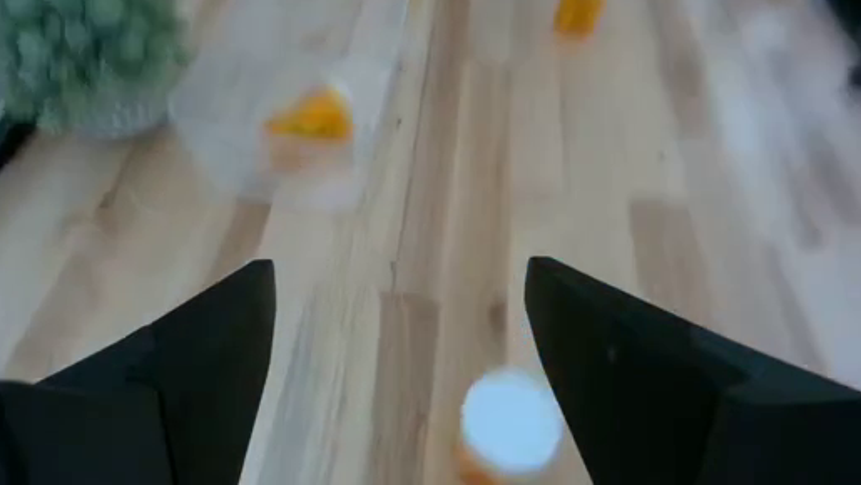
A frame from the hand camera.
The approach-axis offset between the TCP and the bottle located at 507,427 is 103mm.
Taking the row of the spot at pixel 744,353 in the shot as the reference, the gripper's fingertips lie above it.
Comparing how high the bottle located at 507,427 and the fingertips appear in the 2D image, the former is lower.
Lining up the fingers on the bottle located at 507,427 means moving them 60mm to the right and 136mm down.
